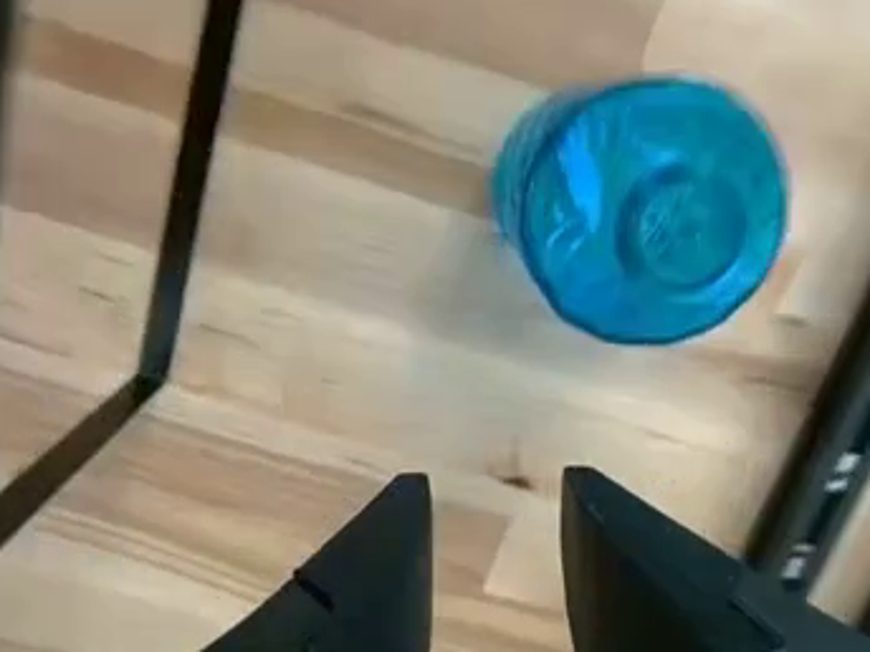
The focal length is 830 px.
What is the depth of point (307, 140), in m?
0.268
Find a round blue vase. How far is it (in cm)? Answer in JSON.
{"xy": [641, 188], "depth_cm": 17.5}
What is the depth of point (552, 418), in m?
0.296
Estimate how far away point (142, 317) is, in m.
0.286
